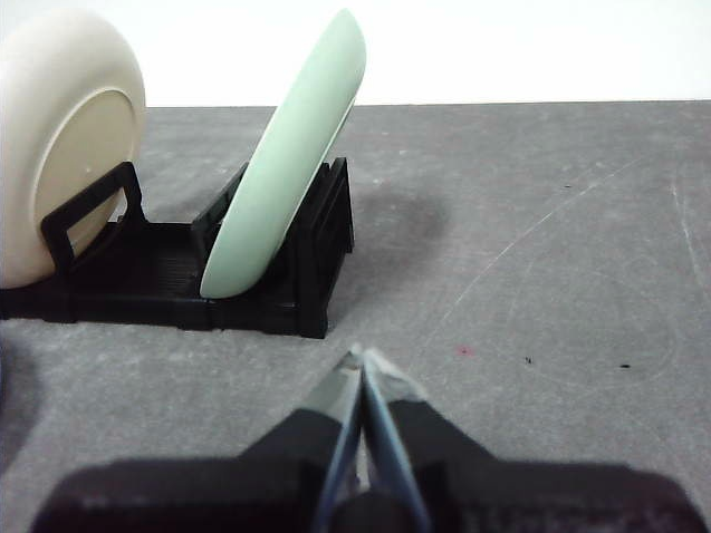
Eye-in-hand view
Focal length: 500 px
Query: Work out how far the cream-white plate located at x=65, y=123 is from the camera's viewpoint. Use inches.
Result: The camera is 11.8in from the cream-white plate located at x=65, y=123.
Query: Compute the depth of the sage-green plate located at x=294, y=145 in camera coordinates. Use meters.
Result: About 0.239m from the camera.
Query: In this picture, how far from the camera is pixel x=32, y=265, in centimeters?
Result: I'd estimate 33.6cm.
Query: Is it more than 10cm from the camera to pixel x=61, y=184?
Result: yes
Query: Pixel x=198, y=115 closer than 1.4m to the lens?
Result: yes
